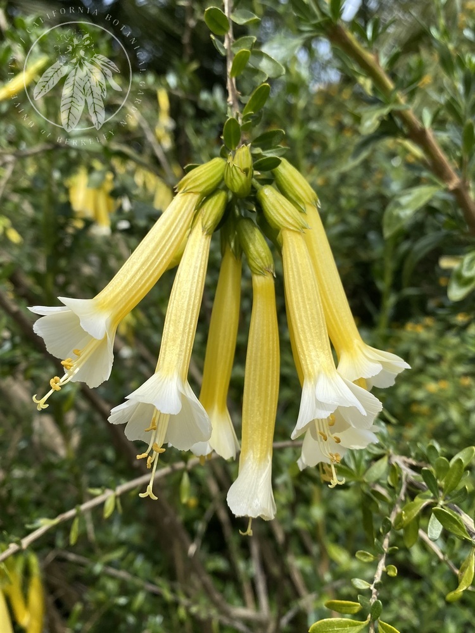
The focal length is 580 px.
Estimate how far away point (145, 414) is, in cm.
16.0
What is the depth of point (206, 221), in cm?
15.7
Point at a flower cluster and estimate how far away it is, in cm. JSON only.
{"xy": [305, 310], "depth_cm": 15.4}
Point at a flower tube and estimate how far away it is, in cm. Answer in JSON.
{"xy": [170, 378], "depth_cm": 14.9}
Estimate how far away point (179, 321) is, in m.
0.15
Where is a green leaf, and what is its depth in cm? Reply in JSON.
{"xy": [406, 207], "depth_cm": 21.2}
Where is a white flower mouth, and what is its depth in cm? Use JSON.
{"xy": [162, 418], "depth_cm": 15.9}
